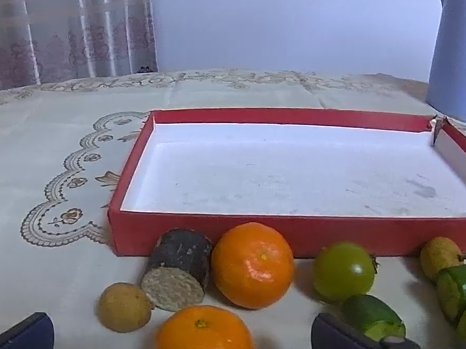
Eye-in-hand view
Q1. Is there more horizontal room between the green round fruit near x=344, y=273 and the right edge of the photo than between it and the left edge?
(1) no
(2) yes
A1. 1

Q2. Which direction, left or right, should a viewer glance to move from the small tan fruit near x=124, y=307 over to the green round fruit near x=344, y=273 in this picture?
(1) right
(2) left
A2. 1

